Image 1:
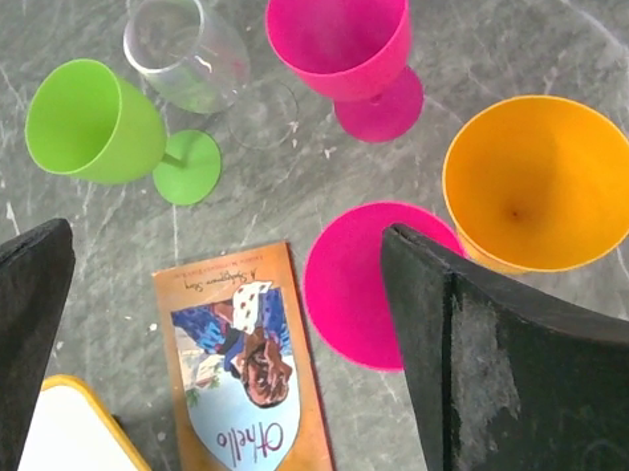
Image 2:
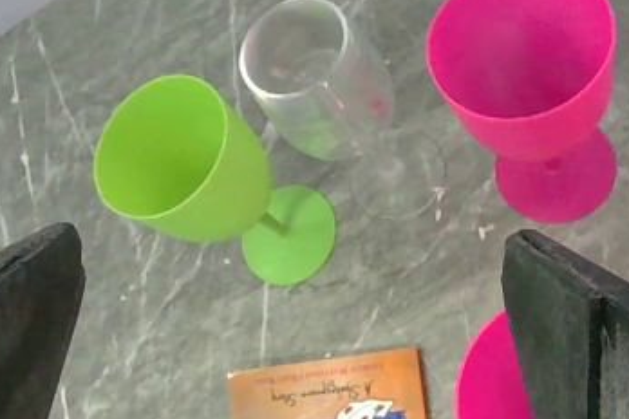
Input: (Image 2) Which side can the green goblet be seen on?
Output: left
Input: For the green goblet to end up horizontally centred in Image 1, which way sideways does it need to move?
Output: right
